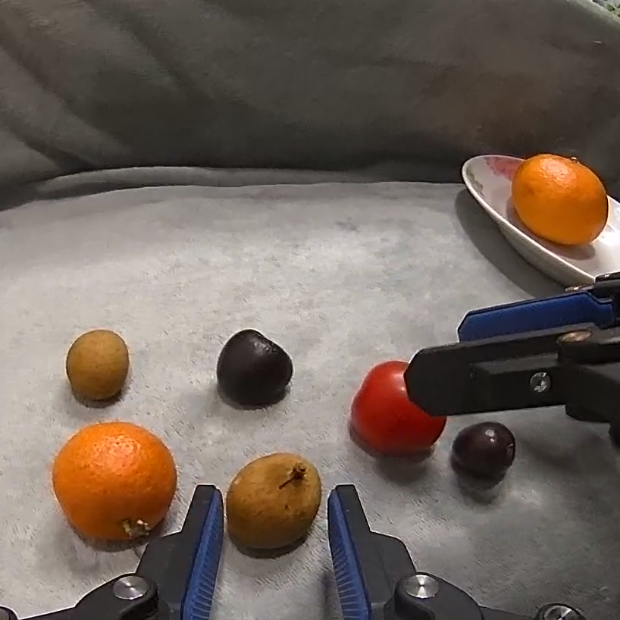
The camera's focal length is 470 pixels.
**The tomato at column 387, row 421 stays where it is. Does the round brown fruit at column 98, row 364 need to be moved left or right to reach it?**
Right

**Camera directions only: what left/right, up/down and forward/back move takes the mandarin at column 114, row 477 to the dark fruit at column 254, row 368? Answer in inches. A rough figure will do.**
1 in to the right; 1 in up; 2 in forward

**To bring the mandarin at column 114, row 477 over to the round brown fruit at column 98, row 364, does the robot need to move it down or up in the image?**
Up

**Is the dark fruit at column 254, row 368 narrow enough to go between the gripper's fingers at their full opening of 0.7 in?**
No

